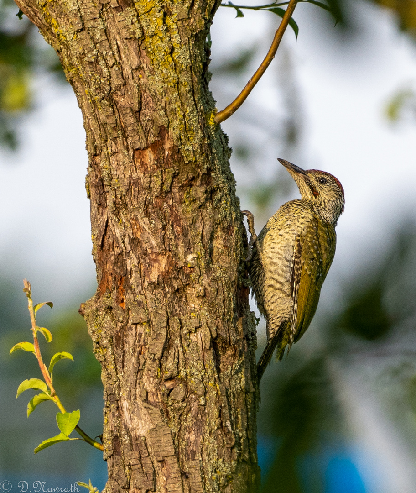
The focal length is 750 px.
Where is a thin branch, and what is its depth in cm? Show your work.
Location: (45, 369)
Endpoints: (23, 280), (98, 449)
Size in pixels = sqrt((98 - 23)^2 + (449 - 280)^2) = 185 px
Actual size: about 22.2 cm
Distance from the camera = focal length * actual size / size in pixels = 750 * 22.2 / 185 = 90.0 cm
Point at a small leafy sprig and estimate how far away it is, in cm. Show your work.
Location: (47, 382)
Endpoints: (23, 280), (66, 440)
Size in pixels = sqrt((66 - 23)^2 + (440 - 280)^2) = 166 px
Actual size: about 19.8 cm
Distance from the camera = focal length * actual size / size in pixels = 750 * 19.8 / 166 = 89.5 cm
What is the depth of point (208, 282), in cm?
93.4
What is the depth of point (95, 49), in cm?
90.3
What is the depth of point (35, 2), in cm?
91.9
